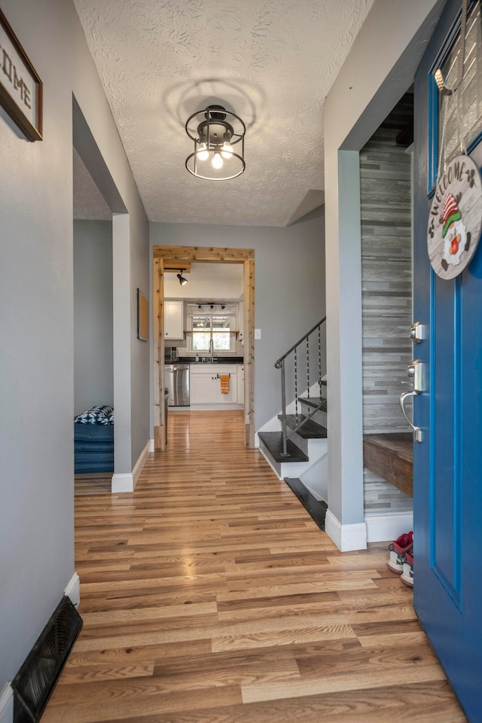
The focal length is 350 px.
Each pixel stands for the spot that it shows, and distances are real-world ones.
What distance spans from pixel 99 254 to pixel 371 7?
120 inches

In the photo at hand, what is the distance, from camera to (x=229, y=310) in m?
8.10

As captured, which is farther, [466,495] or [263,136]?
[263,136]

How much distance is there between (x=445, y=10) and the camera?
1.07 metres

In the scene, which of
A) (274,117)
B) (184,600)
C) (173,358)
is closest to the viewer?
(184,600)

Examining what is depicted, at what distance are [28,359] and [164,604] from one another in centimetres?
111

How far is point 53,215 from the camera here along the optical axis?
1238mm

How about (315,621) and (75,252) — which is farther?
(75,252)

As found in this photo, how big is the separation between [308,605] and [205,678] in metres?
0.50

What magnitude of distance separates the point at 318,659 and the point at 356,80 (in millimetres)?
2329

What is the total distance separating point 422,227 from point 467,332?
1.53 feet

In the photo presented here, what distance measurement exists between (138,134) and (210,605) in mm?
2691

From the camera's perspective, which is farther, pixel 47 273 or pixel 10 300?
pixel 47 273

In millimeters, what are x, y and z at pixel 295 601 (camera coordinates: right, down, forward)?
(222, 975, 1433)

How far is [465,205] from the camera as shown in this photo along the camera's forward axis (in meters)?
0.91

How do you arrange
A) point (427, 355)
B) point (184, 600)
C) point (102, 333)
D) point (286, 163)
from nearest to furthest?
point (427, 355)
point (184, 600)
point (286, 163)
point (102, 333)

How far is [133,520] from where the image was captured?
2.21 m

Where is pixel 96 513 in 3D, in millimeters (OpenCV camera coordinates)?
(-959, 1004, 2330)

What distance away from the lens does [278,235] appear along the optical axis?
4.05 m

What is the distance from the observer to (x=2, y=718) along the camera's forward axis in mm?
851

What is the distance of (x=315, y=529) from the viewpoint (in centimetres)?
207

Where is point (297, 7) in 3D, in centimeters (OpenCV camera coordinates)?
(24, -148, 147)

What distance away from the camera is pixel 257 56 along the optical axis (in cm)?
171
